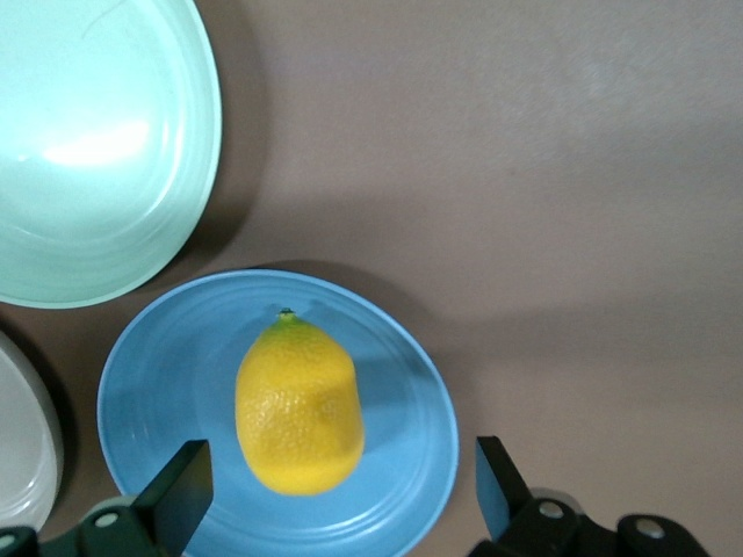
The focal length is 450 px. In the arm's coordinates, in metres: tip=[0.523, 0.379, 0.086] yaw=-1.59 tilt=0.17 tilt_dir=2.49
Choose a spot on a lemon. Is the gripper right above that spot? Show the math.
Lemon: pixel (298, 403)
Spot straight below the gripper: (359, 388)
Gap right in the picture: about -0.022 m
Gap up in the picture: about 0.005 m (as if seen from straight overhead; perspective puts the point's pixel below the landing spot)
Picture right, in the arm's axes = (cos(yaw), sin(yaw)) = (cos(-1.59), sin(-1.59)) = (-0.019, -1.000)
Picture up, in the arm's axes = (-sin(yaw), cos(yaw)) = (1.000, -0.019)
Move = gap right * picture right + gap up * picture up = -0.022 * (-0.019, -1.000) + 0.005 * (1.000, -0.019) = (0.005, 0.022) m
New position = tip + move = (0.523, 0.379) + (0.005, 0.022) = (0.528, 0.401) m
Distance to move = sqrt(0.005^2 + 0.022^2) = 0.023 m
Lined up (within 0.02 m)? 0.023 >= 0.02, so no
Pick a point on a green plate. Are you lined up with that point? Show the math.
Green plate: pixel (92, 139)
Spot straight below the gripper: (359, 388)
Gap right in the picture: about -0.139 m
Gap up in the picture: about 0.112 m
Picture right, in the arm's axes = (cos(yaw), sin(yaw)) = (cos(-1.59), sin(-1.59)) = (-0.019, -1.000)
Picture up, in the arm's axes = (-sin(yaw), cos(yaw)) = (1.000, -0.019)
Move = gap right * picture right + gap up * picture up = -0.139 * (-0.019, -1.000) + 0.112 * (1.000, -0.019) = (0.115, 0.137) m
New position = tip + move = (0.523, 0.379) + (0.115, 0.137) = (0.638, 0.516) m
Distance to move = sqrt(0.115^2 + 0.137^2) = 0.179 m
Lined up (within 0.02 m)? 0.179 >= 0.02, so no
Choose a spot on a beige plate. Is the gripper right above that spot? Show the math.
Beige plate: pixel (24, 453)
Spot straight below the gripper: (359, 388)
Gap right in the picture: about -0.216 m
Gap up in the picture: about -0.073 m
Picture right, in the arm's axes = (cos(yaw), sin(yaw)) = (cos(-1.59), sin(-1.59)) = (-0.019, -1.000)
Picture up, in the arm's axes = (-sin(yaw), cos(yaw)) = (1.000, -0.019)
Move = gap right * picture right + gap up * picture up = -0.216 * (-0.019, -1.000) + (-0.073) * (1.000, -0.019) = (-0.069, 0.217) m
New position = tip + move = (0.523, 0.379) + (-0.069, 0.217) = (0.454, 0.596) m
Distance to move = sqrt((-0.069)^2 + 0.217^2) = 0.228 m
Lined up (within 0.02 m)? 0.228 >= 0.02, so no
